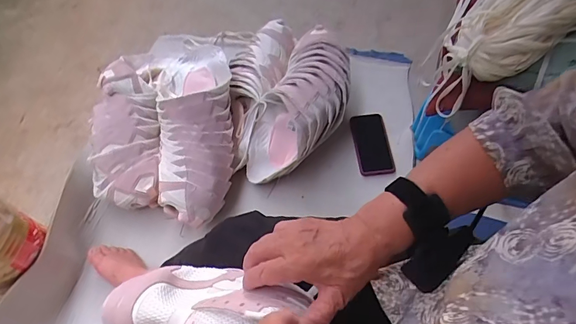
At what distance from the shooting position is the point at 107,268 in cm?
78.0

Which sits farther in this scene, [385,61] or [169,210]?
[385,61]

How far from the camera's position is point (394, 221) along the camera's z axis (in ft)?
1.123

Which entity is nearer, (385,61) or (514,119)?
(514,119)

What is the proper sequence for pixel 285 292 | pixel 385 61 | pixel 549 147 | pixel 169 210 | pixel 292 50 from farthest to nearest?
pixel 385 61, pixel 292 50, pixel 169 210, pixel 285 292, pixel 549 147

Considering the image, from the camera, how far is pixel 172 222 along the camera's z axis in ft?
2.910

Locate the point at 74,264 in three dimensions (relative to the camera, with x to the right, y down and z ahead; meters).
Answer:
(-0.448, 0.214, 0.831)

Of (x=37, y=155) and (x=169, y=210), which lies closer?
(x=169, y=210)

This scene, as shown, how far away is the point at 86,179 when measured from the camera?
0.894 meters

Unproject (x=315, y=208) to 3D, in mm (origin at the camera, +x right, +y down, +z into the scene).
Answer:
(65, 111, 946)

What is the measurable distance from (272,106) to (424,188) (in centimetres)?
58.4

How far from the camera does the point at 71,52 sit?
119.0 centimetres

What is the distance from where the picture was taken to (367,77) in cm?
109.6

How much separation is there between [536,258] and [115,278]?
0.728 m

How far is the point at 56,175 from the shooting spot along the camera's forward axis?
3.309 ft

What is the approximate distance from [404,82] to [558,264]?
959 millimetres

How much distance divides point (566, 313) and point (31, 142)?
1.192 meters

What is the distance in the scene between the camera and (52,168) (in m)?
1.026

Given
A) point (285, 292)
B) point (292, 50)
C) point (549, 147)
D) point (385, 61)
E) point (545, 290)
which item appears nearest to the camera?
point (545, 290)

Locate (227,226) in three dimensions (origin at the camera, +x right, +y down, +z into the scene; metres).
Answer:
(-0.077, 0.081, 0.503)

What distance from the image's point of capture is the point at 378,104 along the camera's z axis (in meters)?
1.181

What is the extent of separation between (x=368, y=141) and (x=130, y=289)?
78.1 cm

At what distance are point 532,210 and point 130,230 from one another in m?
0.828
